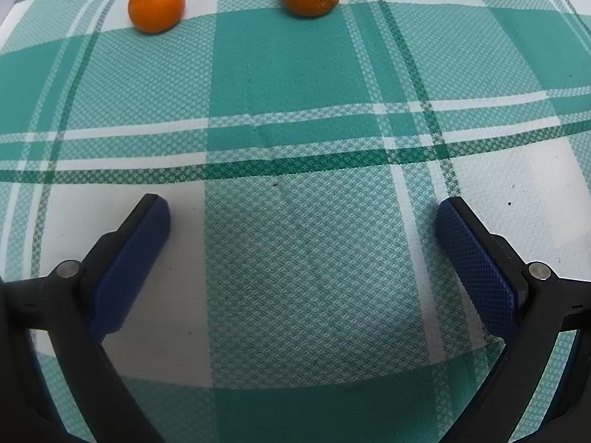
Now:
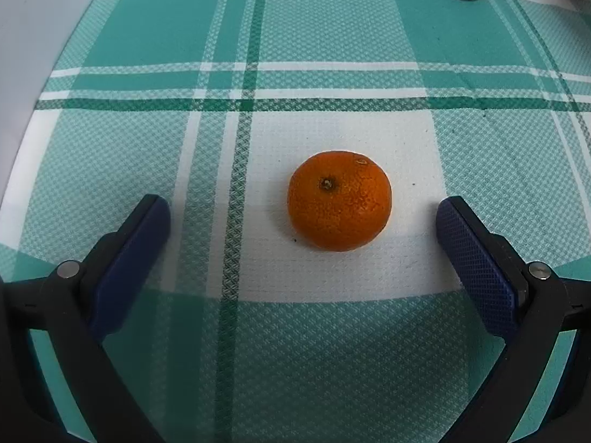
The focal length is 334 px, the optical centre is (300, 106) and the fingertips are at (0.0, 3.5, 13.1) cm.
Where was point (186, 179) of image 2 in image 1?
[6, 246]
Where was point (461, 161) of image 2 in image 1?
[228, 247]
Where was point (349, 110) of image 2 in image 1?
[124, 182]
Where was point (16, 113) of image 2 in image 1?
out of view
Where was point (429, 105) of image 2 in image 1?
[205, 174]
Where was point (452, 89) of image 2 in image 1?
[240, 151]
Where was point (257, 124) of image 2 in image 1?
[53, 197]
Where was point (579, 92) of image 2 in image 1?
[457, 127]
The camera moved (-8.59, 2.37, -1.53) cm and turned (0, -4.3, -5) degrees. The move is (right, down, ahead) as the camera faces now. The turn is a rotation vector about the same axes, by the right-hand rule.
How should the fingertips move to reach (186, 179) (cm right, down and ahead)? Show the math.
Same point in image 1: (6, 246)
Lens distortion: too large to triangulate
Depth by eye ≈ 12.1 cm
Right of the camera ≈ -4.4 cm
Down from the camera ≈ 2.8 cm
Offset = (right, down, depth) - fingertips = (-4.4, 2.8, 12.1) - (0.0, 3.5, 13.1) = (-4.4, -0.7, -1.0) cm
If I closed now, would that point be between the fingertips? maybe
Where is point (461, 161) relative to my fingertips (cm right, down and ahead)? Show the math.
Same point in image 1: (228, 247)
Lens distortion: too large to triangulate
Depth by eye ≈ 12.3 cm
Right of the camera ≈ 6.5 cm
Down from the camera ≈ 2.3 cm
Offset = (right, down, depth) - fingertips = (6.5, 2.3, 12.3) - (0.0, 3.5, 13.1) = (6.5, -1.2, -0.8) cm
If I closed now, would that point be between the fingertips? no
